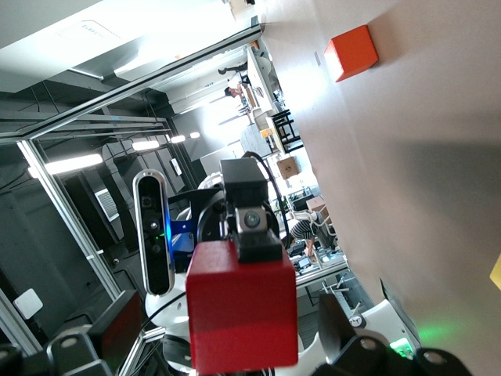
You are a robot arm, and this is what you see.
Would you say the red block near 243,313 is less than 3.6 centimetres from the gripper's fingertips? yes
